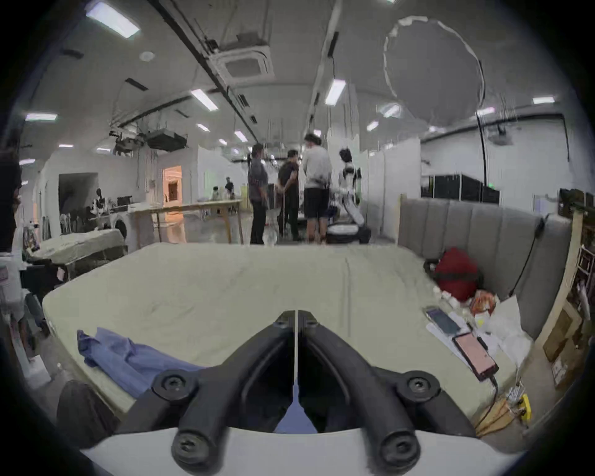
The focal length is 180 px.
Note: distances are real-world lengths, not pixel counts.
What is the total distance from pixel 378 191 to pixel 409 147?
1.253 meters

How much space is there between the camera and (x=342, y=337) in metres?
0.375

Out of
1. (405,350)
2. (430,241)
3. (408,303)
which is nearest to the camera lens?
(405,350)

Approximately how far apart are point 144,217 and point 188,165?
16.721 feet

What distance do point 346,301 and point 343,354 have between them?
1.685 ft

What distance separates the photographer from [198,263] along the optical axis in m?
0.836

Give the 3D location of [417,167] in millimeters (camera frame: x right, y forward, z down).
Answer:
(1821, 2140, -1072)

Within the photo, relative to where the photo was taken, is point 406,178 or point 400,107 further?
point 400,107

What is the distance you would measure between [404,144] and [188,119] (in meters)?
8.404

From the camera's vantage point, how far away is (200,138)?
6.298 metres

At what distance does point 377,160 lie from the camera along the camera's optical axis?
3.292m

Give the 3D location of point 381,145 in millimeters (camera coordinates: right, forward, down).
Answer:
(3853, 6830, -4272)

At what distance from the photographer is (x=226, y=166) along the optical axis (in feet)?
23.337

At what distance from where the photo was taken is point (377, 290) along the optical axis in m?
0.587

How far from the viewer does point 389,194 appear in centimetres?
298.8

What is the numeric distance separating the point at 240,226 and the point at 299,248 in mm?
1727

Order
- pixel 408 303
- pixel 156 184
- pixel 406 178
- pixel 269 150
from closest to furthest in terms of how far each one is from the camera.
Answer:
pixel 408 303
pixel 406 178
pixel 156 184
pixel 269 150

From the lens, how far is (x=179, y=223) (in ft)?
18.075

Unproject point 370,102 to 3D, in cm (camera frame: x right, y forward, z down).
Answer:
(290.2, 524.1, -542.3)

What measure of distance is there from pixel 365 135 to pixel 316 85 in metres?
3.805

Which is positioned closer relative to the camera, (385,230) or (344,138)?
(385,230)

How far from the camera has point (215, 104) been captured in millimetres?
3508

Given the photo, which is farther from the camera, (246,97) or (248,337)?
(246,97)
